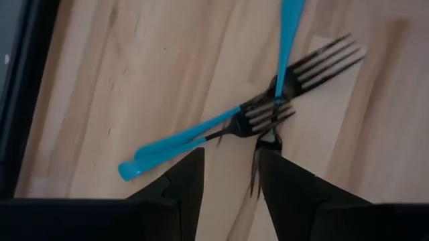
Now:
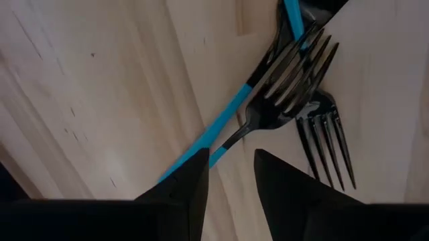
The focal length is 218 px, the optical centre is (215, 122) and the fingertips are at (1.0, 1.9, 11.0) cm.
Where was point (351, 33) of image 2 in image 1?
[303, 110]
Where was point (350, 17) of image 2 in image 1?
[304, 102]
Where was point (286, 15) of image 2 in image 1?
[275, 83]
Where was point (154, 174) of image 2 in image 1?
[144, 139]
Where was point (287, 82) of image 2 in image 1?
[262, 112]
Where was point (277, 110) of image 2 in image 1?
[250, 126]
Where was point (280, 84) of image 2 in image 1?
[257, 111]
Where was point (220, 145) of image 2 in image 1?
[203, 136]
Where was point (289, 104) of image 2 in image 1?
[258, 125]
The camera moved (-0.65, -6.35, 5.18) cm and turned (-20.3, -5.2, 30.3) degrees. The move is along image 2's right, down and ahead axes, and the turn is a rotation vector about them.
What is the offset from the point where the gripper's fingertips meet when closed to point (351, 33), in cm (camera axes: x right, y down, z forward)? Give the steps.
Match in image 1: (303, 110)
Lens distortion: small
With the camera's turn undone = (303, 110) rotated by (20.3, 5.2, -30.3) degrees = (296, -30)
Disparity in y = -30 − 33 = -63 px
Pixels from centre = -30 − 122 = -152 px
Depth = (focal length × move down − pixels from centre × move ahead) ÷ disparity = (218 × (-6.35) − (-152) × 5.18) ÷ (-63) = (-1384.3 − (-787.36)) ÷ (-63) = -596.94 ÷ (-63) = 9.5 cm
Right of the camera = (x − centre x) × depth ÷ focal length = (351 − 215) × 9.5 ÷ 218 = 5.9 cm
Down from the camera = (y − centre y) × depth ÷ focal length = (33 − 122) × 9.5 ÷ 218 = -3.9 cm
Offset = (right, down, depth) − fingertips = (5.9, -3.9, 9.5) − (1.0, 1.9, 11.0) = (4.9, -5.8, -1.5) cm
Between the fingers? no
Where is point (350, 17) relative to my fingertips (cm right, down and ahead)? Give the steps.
Match in image 1: (304, 102)
Lens distortion: small
With the camera's turn undone = (304, 102) rotated by (20.3, 5.2, -30.3) degrees = (293, -40)
Disparity in x = 293 − 350 = -57 px
Pixels from centre = 293 − 215 = 78 px
Depth = (focal length × move right − pixels from centre × move ahead) ÷ disparity = (218 × (-0.65) − 78 × 5.18) ÷ (-57) = (-141.7 − 404.04) ÷ (-57) = -545.74 ÷ (-57) = 9.6 cm
Right of the camera = (x − centre x) × depth ÷ focal length = (350 − 215) × 9.6 ÷ 218 = 5.9 cm
Down from the camera = (y − centre y) × depth ÷ focal length = (17 − 122) × 9.6 ÷ 218 = -4.6 cm
Offset = (right, down, depth) − fingertips = (5.9, -4.6, 9.6) − (1.0, 1.9, 11.0) = (4.9, -6.5, -1.4) cm
Between the fingers? no
